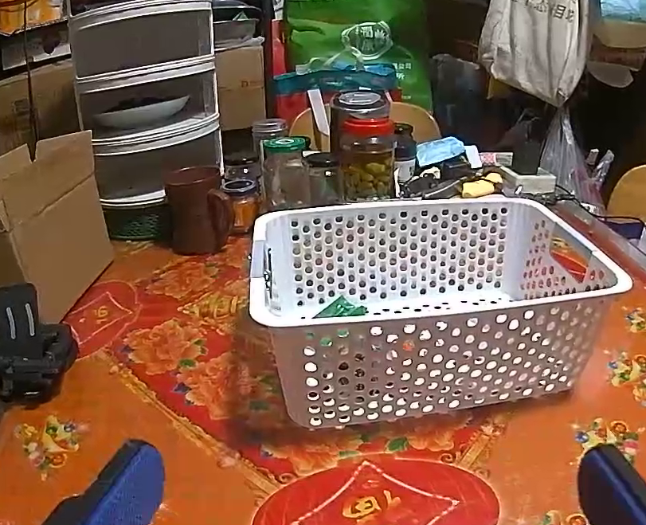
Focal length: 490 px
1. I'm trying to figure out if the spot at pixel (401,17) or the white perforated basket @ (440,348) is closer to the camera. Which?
the white perforated basket @ (440,348)
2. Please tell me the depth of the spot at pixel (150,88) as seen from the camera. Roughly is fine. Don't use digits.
sixty-nine centimetres
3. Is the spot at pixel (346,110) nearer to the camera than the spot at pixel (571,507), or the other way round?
the spot at pixel (571,507)
